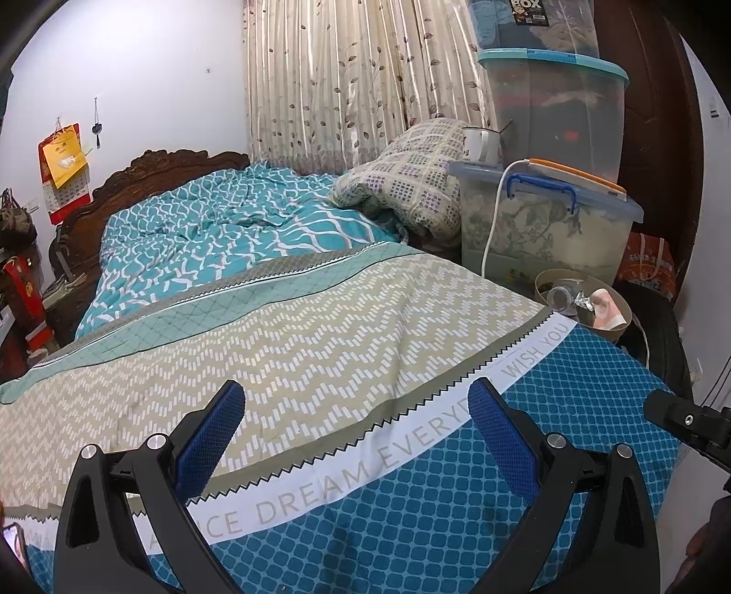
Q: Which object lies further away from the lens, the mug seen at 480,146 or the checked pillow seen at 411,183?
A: the checked pillow
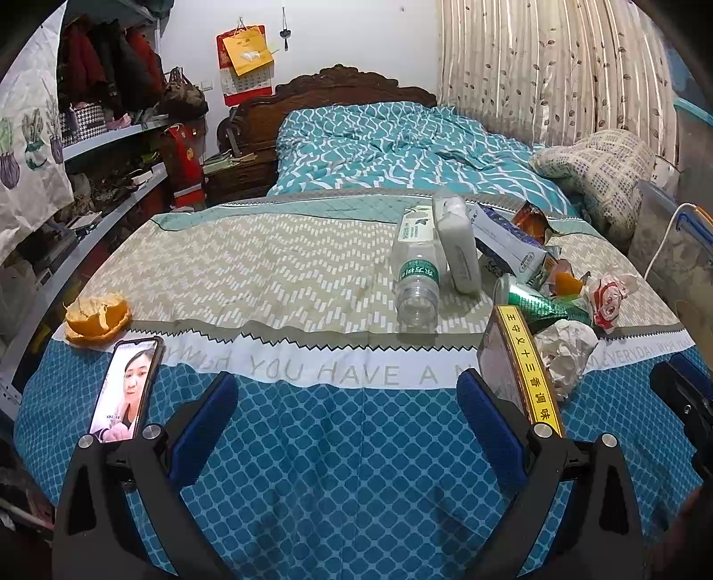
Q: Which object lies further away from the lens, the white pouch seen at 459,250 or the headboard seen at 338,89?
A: the headboard
